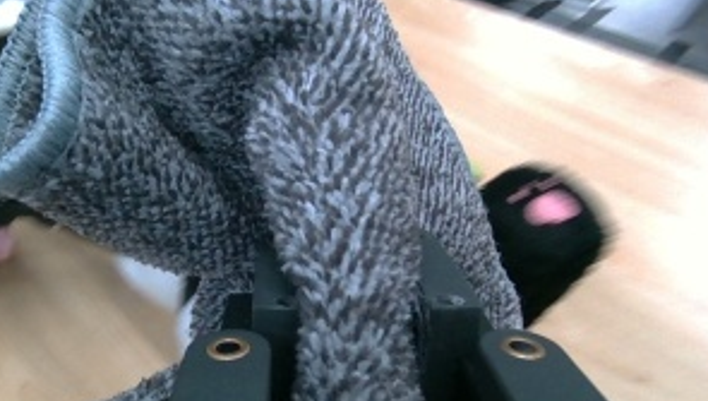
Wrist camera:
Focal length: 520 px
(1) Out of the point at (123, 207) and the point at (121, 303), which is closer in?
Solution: point at (123, 207)
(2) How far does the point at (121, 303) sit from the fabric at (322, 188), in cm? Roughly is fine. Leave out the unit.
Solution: 26
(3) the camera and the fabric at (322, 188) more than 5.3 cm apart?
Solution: yes
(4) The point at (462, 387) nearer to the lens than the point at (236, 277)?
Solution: yes
